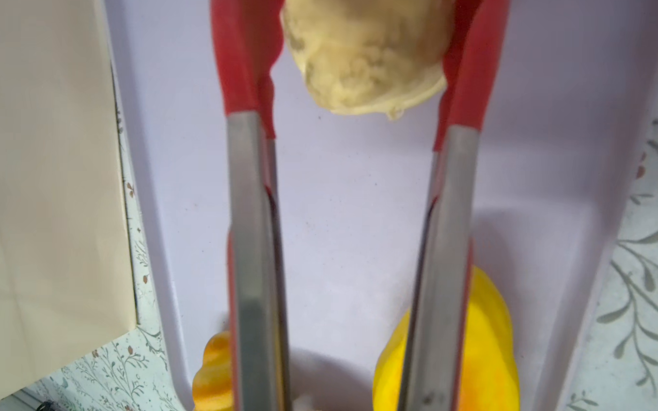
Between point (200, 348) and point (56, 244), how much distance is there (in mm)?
124

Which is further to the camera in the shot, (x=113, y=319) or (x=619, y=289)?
(x=113, y=319)

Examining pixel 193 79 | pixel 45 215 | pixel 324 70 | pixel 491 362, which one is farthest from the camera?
pixel 45 215

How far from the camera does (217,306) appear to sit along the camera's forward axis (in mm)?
243

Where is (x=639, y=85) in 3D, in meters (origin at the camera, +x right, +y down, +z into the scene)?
(0.106, -0.038, 0.108)

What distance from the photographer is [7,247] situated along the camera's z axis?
0.212 meters

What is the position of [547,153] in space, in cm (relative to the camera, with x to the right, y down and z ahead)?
(8.5, -1.9, 12.3)

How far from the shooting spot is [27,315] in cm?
23.2

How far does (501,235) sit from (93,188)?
0.888ft

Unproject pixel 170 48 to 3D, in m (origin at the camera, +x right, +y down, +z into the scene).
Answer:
(-0.094, -0.087, 0.203)

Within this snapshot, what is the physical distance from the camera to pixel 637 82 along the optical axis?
10.7cm

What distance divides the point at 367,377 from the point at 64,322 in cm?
23.4

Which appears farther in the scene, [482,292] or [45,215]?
[45,215]

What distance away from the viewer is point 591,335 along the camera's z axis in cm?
13.2

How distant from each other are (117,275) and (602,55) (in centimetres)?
33.7

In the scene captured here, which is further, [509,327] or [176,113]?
[176,113]

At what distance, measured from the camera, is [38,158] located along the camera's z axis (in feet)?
0.703

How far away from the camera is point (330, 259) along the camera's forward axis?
0.184 m

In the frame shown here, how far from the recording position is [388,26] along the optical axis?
0.299 ft

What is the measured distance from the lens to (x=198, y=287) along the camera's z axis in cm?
24.8

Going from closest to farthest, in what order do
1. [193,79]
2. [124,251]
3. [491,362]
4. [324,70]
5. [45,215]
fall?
[324,70] < [491,362] < [193,79] < [45,215] < [124,251]

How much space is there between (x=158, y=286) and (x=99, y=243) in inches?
2.18

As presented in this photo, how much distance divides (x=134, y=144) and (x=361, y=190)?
0.168m
